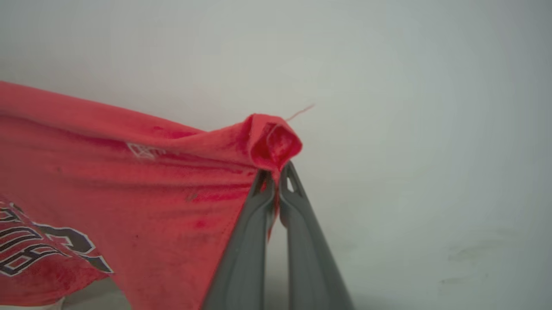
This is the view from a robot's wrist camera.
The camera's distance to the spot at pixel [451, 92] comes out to 239 millimeters.
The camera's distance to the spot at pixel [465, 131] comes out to 259 millimeters.
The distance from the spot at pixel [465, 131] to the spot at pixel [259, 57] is 273 millimeters.
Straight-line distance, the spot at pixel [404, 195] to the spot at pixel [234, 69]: 298 millimeters.
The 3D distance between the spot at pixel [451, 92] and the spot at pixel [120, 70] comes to 397 millimeters.
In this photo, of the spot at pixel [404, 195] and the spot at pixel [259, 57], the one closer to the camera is the spot at pixel [259, 57].
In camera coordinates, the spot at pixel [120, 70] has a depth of 251 millimeters.
